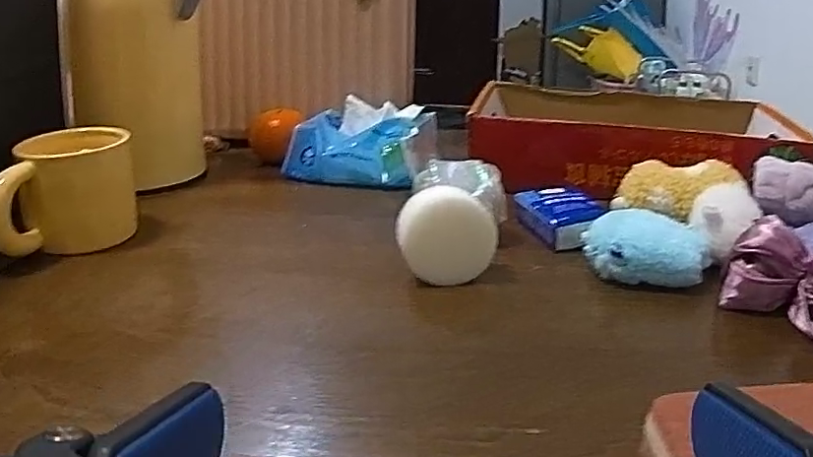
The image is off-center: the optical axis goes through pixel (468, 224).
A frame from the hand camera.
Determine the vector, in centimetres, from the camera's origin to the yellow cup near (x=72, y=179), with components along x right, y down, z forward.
(-28.0, -2.1, 48.1)

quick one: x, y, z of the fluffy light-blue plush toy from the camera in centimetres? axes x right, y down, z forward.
(11.1, 2.4, 47.1)

